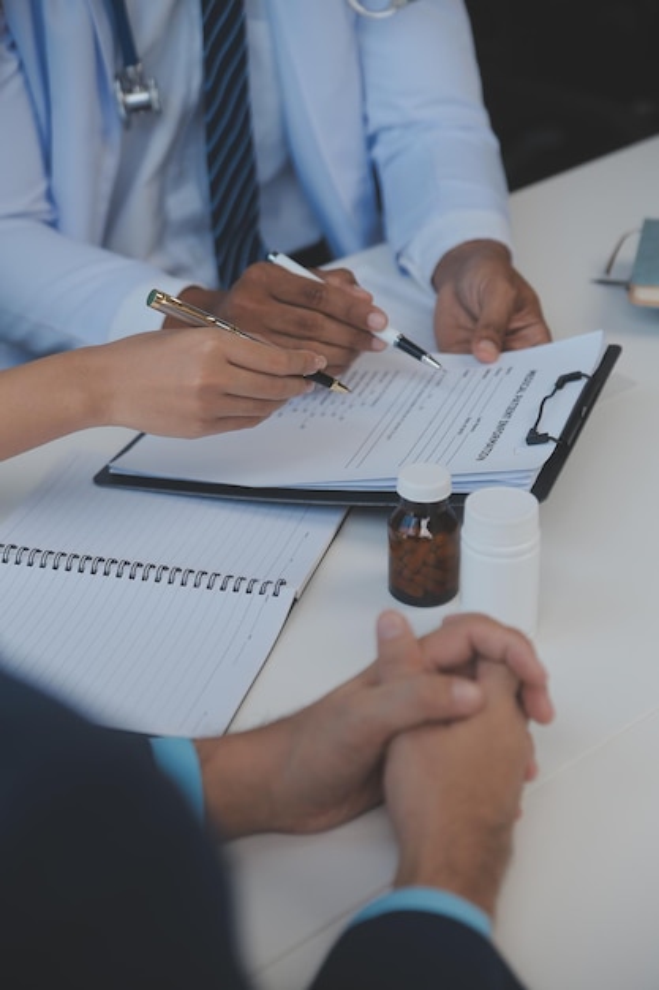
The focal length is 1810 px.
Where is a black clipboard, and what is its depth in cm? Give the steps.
Pixel: (373, 495)
Edge pixels: (103, 486), (582, 429)
Size in pixels = √((582 − 103)² + (486 − 429)²) = 482 px
Real size ≈ 28.5 cm
Distance from the camera = focal length × real size / size in pixels = 1810 × 28.5 / 482 = 107.0 cm
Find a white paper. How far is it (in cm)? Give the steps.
Pixel: (391, 426)
Edge pixels: (111, 468), (585, 383)
Size in pixels = √((585 − 111)² + (468 − 383)²) = 482 px
Real size ≈ 29.7 cm
Distance from the camera = focal length × real size / size in pixels = 1810 × 29.7 / 482 = 111.5 cm
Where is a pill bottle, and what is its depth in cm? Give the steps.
Pixel: (501, 555)
Edge pixels: (497, 486), (506, 623)
Size in pixels = √((506 − 497)² + (623 − 486)²) = 137 px
Real size ≈ 7.2 cm
Distance from the camera = focal length × real size / size in pixels = 1810 × 7.2 / 137 = 95.1 cm
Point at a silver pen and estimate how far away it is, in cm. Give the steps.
Pixel: (223, 324)
Edge pixels: (149, 293), (348, 389)
Size in pixels = √((348 − 149)² + (389 − 293)²) = 221 px
Real size ≈ 13.2 cm
Distance from the camera = focal length × real size / size in pixels = 1810 × 13.2 / 221 = 108.1 cm
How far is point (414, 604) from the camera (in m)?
1.000
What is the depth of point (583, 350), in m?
1.142
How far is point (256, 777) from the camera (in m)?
0.877
